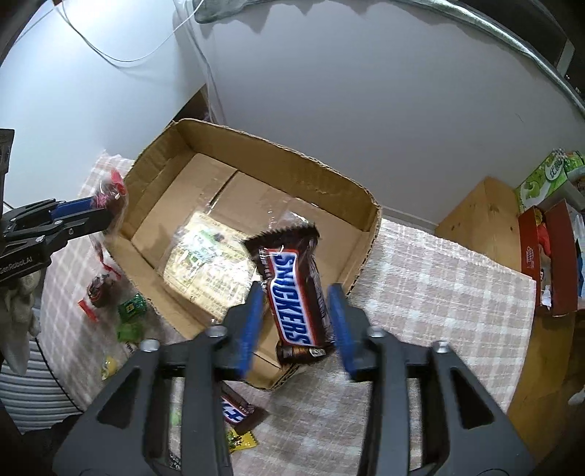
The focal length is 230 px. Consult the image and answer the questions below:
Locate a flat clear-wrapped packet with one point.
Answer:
(205, 264)

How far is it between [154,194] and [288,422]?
0.298 m

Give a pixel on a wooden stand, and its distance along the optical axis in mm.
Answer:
[483,209], 502 mm

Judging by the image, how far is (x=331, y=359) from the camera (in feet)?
0.579

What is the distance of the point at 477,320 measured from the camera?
0.168 meters

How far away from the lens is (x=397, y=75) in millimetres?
389

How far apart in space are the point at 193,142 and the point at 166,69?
16.35 inches

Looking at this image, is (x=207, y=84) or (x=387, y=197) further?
(x=387, y=197)

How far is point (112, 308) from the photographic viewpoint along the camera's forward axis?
0.207 m

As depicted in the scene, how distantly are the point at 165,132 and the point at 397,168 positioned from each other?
682mm

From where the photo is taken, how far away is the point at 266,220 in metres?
0.226

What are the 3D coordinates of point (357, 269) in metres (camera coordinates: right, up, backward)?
(0.043, -0.025, -0.146)

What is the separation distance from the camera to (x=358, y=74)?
431mm

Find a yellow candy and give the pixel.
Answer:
(241,439)

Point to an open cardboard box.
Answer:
(329,183)

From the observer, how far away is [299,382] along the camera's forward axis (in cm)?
17.1

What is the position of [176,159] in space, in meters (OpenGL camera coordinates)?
(-0.152, 0.094, -0.254)

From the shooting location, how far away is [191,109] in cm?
65.8

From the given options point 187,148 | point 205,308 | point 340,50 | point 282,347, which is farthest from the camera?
point 340,50

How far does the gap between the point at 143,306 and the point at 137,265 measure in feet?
0.171
